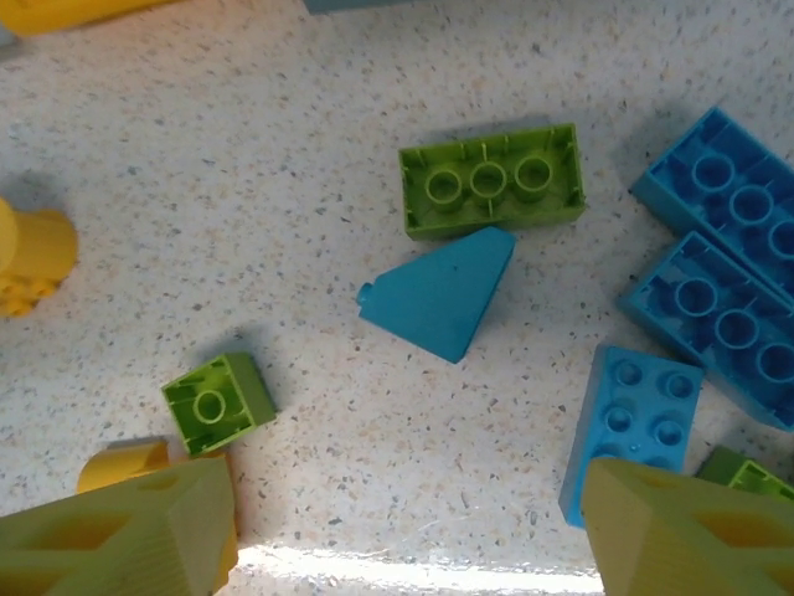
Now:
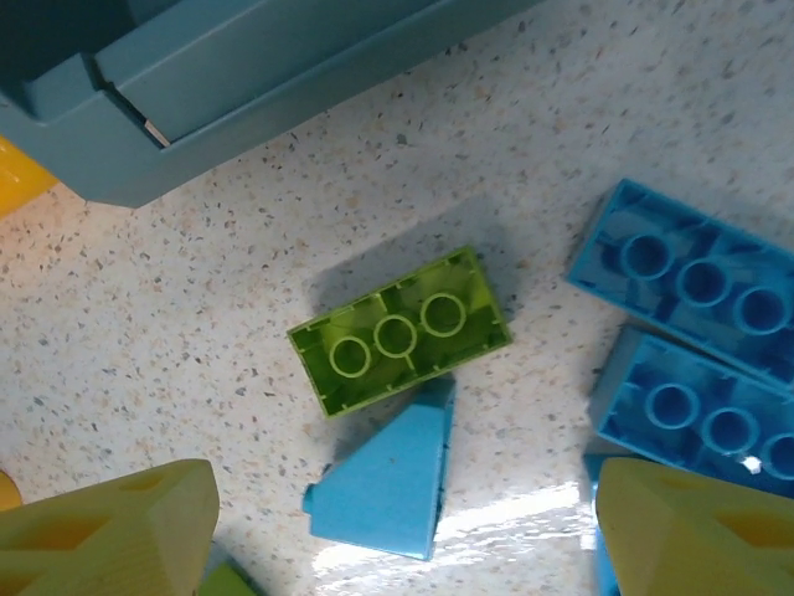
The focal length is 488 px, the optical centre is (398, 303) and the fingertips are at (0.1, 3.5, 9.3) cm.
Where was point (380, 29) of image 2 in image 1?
out of view
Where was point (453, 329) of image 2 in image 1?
[538, 186]
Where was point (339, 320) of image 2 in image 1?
[445, 153]
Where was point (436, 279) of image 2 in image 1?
[537, 144]
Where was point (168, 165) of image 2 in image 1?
out of view
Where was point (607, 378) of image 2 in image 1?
[640, 280]
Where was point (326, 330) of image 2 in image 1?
[431, 159]
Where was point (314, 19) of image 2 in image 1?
out of view
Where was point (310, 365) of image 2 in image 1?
[408, 182]
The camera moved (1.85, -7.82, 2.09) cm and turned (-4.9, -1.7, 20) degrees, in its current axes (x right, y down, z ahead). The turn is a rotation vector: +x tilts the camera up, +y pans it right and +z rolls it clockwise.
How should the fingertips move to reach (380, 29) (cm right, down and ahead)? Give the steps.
Match in image 1: out of view, so can't triangulate
Depth by eye ≈ 11.8 cm
Right of the camera = (x - centre x) * depth / focal length = (380 - 398) * 11.8 / 488 = -0.4 cm
Down from the camera = (y - centre y) * depth / focal length = (29 - 303) * 11.8 / 488 = -6.6 cm
Offset = (right, down, depth) - fingertips = (-0.4, -6.6, 11.8) - (0.1, 3.5, 9.3) = (-0.5, -10.1, 2.5) cm
Is that point where the fingertips would close? no
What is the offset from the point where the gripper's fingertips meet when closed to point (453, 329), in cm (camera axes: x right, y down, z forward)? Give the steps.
Match in image 1: (538, 186)
Lens distortion: small
Corrected for the turn = (538, 186) rotated by (4.9, 1.7, -20) degrees = (500, 95)
Disparity in y = 95 - 329 = -234 px
Pixels from centre = 95 - 303 = -208 px
Depth = (focal length * move down - pixels from centre * move ahead) / disparity = (488 * (-7.82) - (-208) * 2.09) / (-234) = (-3816.16 - (-434.72)) / (-234) = -3381.44 / (-234) = 14.5 cm
Right of the camera = (x - centre x) * depth / focal length = (453 - 398) * 14.5 / 488 = 1.6 cm
Down from the camera = (y - centre y) * depth / focal length = (329 - 303) * 14.5 / 488 = 0.8 cm
Offset = (right, down, depth) - fingertips = (1.6, 0.8, 14.5) - (0.1, 3.5, 9.3) = (1.5, -2.7, 5.2) cm
Is that point where the fingertips would close? no
